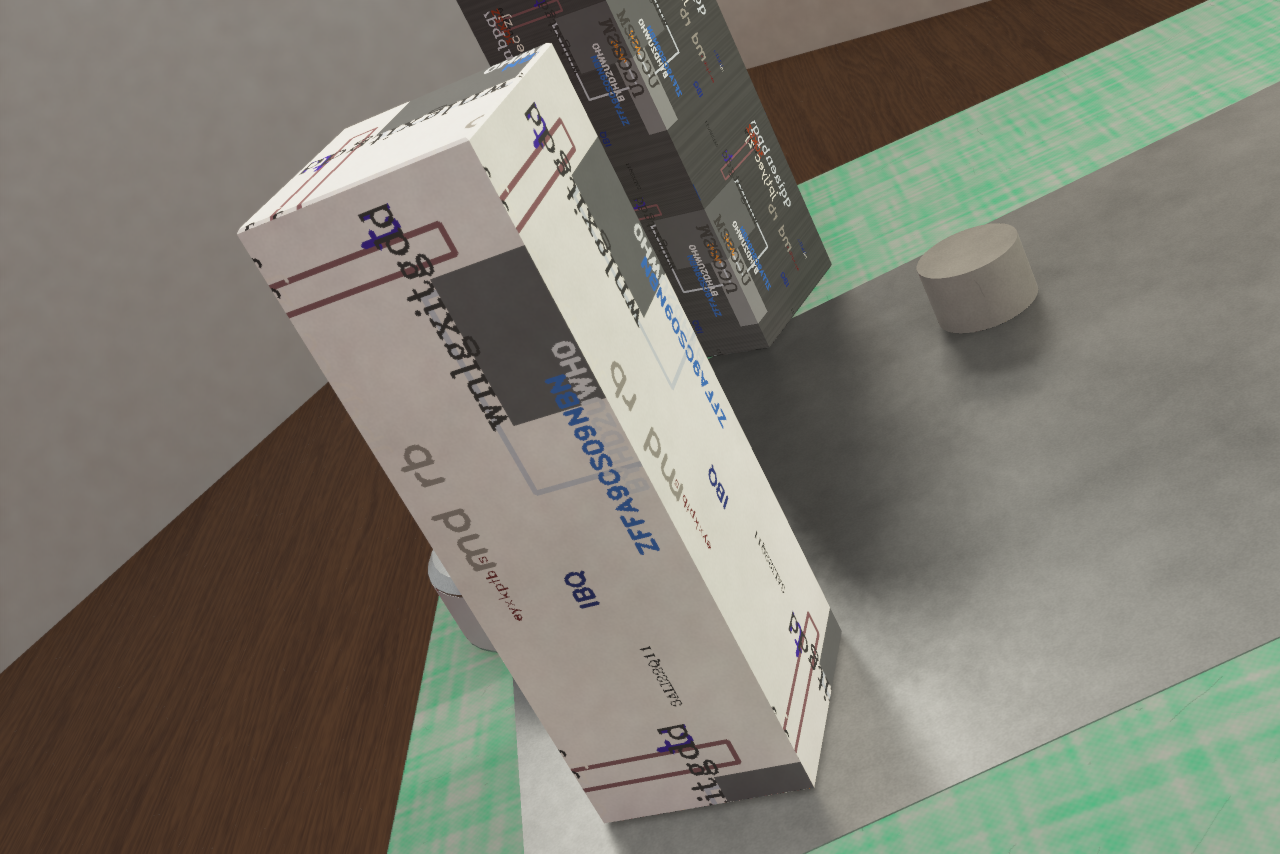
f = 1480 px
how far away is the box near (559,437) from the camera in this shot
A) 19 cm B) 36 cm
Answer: B) 36 cm
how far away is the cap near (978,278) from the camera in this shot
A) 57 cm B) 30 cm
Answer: A) 57 cm
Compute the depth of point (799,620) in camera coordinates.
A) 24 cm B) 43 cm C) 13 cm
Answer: B) 43 cm
